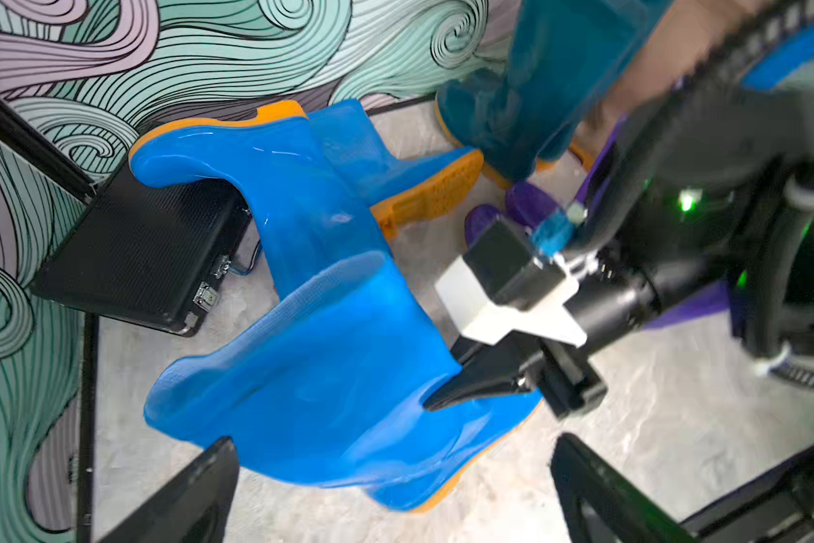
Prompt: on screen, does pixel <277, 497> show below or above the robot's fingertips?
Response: below

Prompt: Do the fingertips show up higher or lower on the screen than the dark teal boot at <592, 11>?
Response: lower

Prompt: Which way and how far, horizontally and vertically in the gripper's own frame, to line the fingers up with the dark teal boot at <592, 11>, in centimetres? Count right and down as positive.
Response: 20.8, -15.4

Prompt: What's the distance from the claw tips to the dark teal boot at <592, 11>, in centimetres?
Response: 44.0

